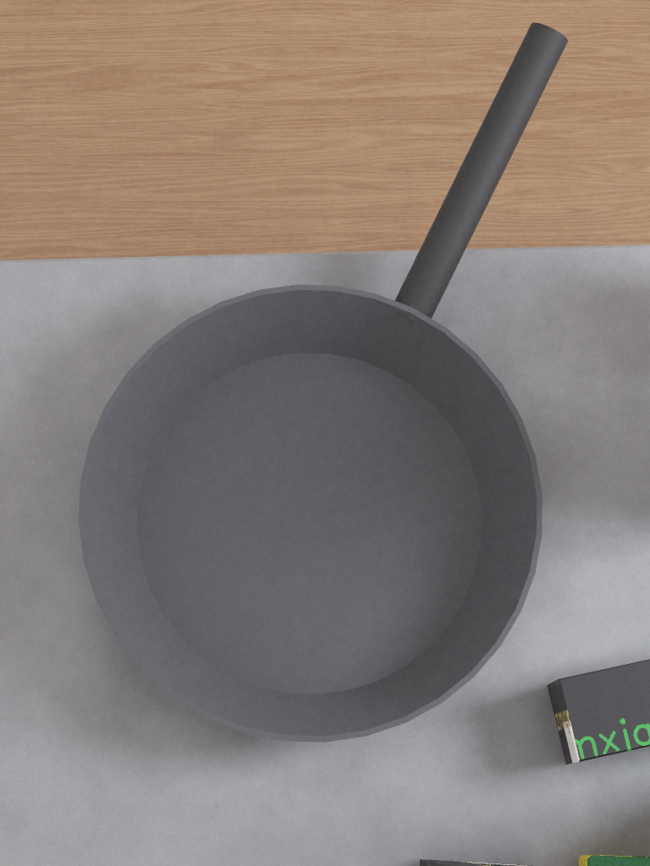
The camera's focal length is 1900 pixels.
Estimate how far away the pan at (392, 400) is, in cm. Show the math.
Real size ≈ 19.5 cm
Edge pixels: (295, 285), (535, 568)
Size in the image = sqrt((535 - 295)^2 + (568 - 285)^2) = 371 px
Distance = focal length * real size / size in the image = 1900 * 19.5 / 371 = 99.9 cm
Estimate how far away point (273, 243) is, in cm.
204.4
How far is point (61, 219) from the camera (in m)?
2.042
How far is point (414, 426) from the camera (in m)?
1.031
